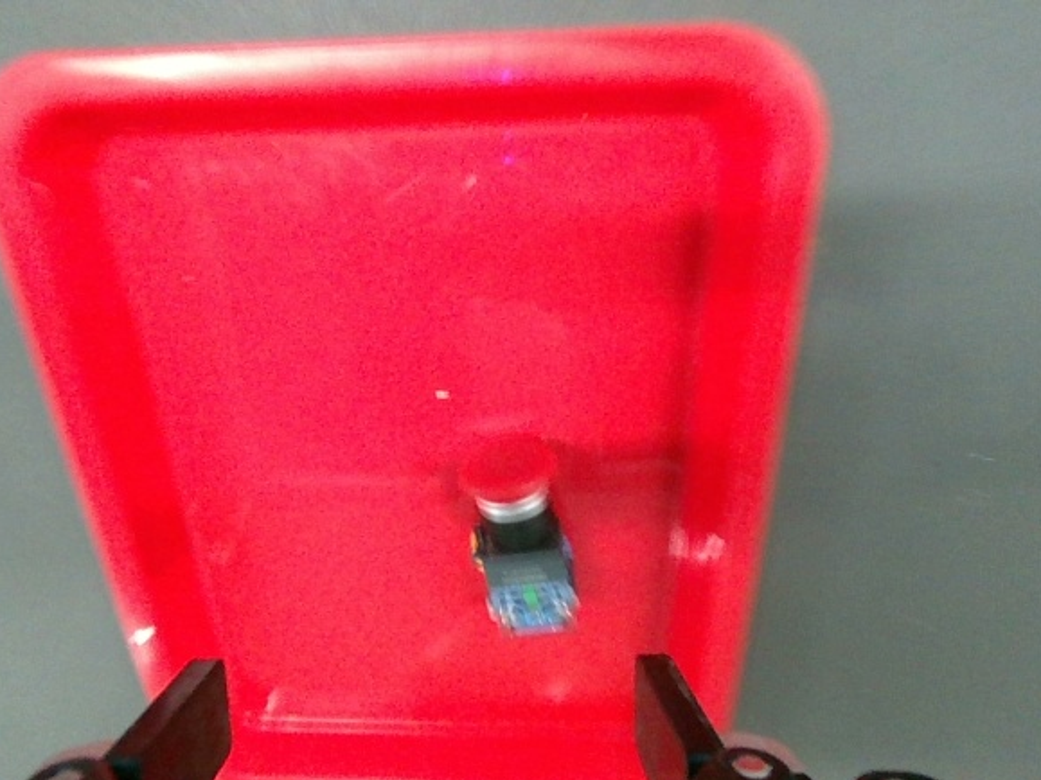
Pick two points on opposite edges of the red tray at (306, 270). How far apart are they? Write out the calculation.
True size ≈ 27.2 cm
Edge pixels: (66, 441), (781, 412)
Size in pixels = √((781 - 66)² + (441 - 412)²) = 716 px
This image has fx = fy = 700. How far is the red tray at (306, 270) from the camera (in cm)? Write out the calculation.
Depth = focal length × true size / size in pixels = 700 × 27.2 / 716 = 26.6 cm
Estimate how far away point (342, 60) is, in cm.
22.5
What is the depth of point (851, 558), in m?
0.30
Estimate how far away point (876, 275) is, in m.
0.25
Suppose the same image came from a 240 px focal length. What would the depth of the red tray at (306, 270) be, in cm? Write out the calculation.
Depth = focal length × true size / size in pixels = 240 × 27.2 / 716 = 9.1 cm
